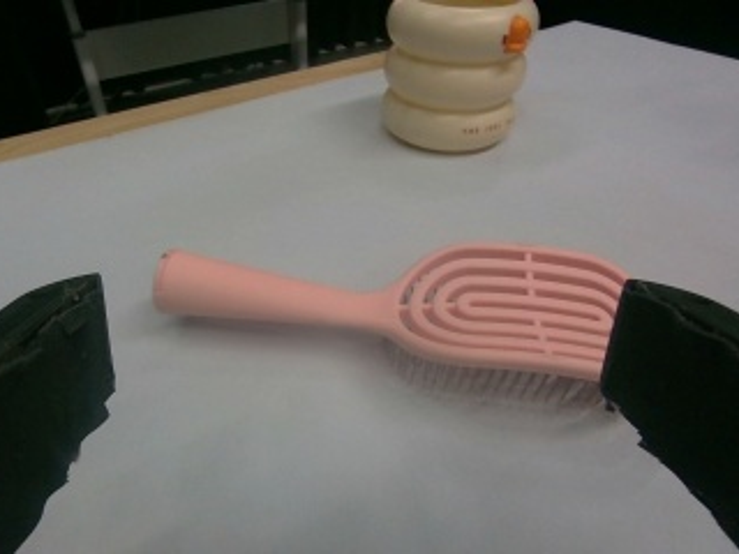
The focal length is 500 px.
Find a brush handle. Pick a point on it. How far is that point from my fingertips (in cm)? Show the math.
Where the fingertips would meet: pixel (352, 310), depth ≈ 11.4 cm
Brush handle: pixel (206, 287), depth ≈ 22.4 cm
Ahead = object depth - fingertip depth = 22.4 - 11.4 = 11.0 cm
Right of the fingertips ≈ -5.5 cm
Down from the fingertips ≈ -0.3 cm
Straight-line distance = √(ahead² + right² + down²) = √(11.0² + (-5.5)² + (-0.3)²) = 12.3 cm
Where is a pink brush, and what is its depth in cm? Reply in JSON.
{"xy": [504, 305], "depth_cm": 21.0}
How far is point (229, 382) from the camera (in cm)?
22.2
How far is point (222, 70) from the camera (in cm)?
183.1
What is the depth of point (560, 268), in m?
0.220
